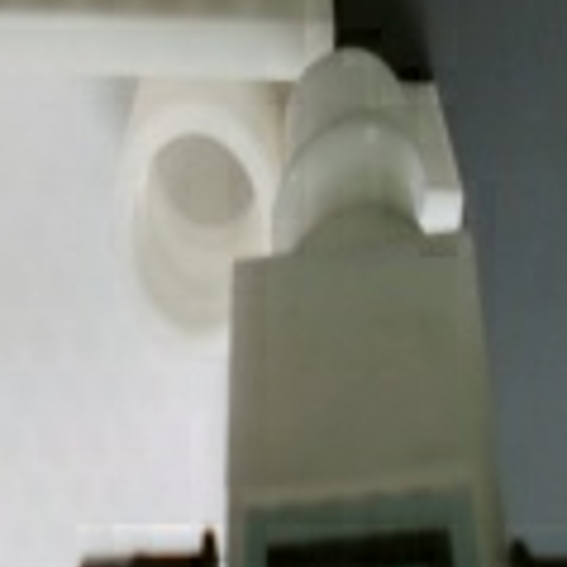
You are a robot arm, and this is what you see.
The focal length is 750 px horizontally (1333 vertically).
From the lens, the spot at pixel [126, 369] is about 183 mm away.
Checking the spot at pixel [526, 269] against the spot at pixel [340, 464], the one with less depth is the spot at pixel [340, 464].
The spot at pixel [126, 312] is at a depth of 180 mm.
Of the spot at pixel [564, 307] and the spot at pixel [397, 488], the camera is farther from the spot at pixel [564, 307].
